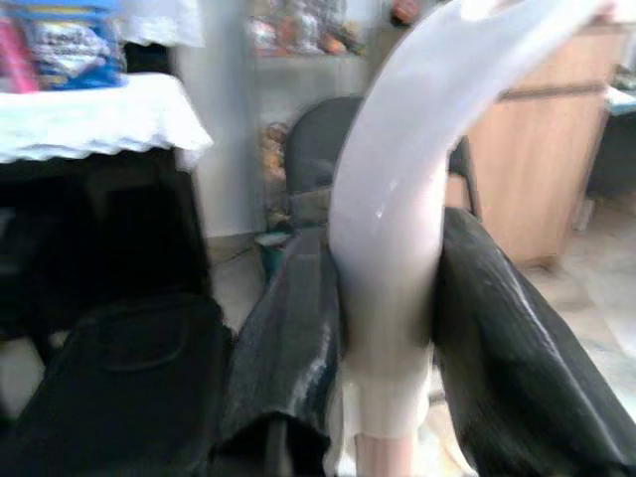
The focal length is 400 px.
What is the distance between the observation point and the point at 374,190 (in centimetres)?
6.8

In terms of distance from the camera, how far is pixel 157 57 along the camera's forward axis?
3.187ft

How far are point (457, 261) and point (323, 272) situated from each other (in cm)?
2.2

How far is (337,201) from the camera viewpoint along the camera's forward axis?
0.076 meters

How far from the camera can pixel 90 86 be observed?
0.801 meters

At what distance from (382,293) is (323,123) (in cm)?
77.6

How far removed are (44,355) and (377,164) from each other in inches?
42.73

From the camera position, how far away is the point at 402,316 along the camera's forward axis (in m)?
0.076

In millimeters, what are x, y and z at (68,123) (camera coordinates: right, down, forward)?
(-469, -205, 745)

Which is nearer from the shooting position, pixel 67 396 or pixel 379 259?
pixel 379 259

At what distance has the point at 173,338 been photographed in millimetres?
915

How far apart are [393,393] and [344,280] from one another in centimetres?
3.3

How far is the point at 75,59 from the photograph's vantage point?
769 mm

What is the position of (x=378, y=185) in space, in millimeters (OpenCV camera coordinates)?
(10, -8, 67)

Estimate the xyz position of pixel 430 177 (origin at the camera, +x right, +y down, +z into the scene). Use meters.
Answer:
(0.018, -0.009, 0.065)

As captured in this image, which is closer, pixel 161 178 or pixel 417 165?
pixel 417 165

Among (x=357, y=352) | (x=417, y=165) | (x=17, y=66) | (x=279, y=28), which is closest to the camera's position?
(x=417, y=165)

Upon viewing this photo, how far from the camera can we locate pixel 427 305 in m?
0.077

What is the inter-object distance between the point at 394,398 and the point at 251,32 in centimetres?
117.9

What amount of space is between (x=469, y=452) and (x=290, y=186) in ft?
2.438

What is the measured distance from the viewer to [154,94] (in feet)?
2.536

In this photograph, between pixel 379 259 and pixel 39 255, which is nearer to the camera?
pixel 379 259

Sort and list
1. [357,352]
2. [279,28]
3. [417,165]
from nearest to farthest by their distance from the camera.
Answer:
[417,165] < [357,352] < [279,28]
